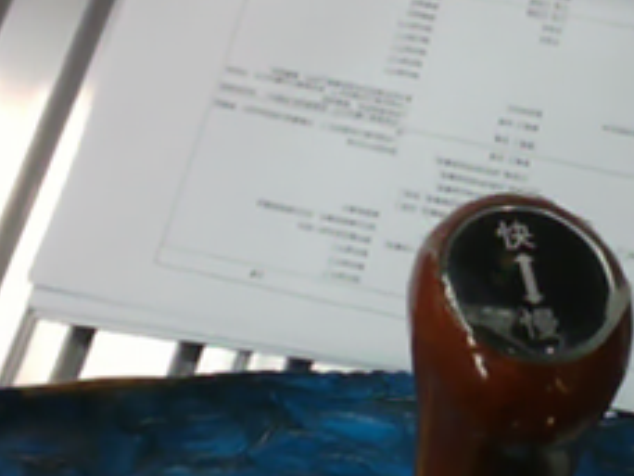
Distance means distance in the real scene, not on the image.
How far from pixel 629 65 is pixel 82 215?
0.214 meters

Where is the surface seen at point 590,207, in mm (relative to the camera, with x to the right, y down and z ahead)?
(100, -11, 454)

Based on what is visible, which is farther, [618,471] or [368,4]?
[368,4]

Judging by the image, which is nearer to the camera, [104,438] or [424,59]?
[104,438]

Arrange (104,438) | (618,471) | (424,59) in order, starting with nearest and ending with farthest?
1. (618,471)
2. (104,438)
3. (424,59)

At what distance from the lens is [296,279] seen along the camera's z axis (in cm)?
46.3

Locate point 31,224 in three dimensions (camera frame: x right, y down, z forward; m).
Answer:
(-0.104, -0.005, 0.487)

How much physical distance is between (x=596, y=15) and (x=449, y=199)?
9.5 centimetres

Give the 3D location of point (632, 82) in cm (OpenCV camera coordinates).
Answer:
(12.0, -6.0, 46.8)

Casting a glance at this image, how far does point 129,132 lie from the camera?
1.618ft

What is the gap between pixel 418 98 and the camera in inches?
18.88

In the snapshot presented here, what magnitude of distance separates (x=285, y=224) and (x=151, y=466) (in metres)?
0.098

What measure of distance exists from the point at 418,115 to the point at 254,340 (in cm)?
10.5

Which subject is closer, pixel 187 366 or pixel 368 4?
pixel 187 366

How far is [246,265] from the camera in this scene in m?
0.467

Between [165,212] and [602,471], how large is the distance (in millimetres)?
186

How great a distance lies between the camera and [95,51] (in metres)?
0.509

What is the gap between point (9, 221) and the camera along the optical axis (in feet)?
1.601

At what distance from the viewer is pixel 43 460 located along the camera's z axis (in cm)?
44.8

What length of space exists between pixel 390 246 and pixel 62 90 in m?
0.144

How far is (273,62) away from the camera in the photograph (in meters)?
0.494

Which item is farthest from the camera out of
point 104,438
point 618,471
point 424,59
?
point 424,59

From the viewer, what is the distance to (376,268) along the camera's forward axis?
45.9 centimetres
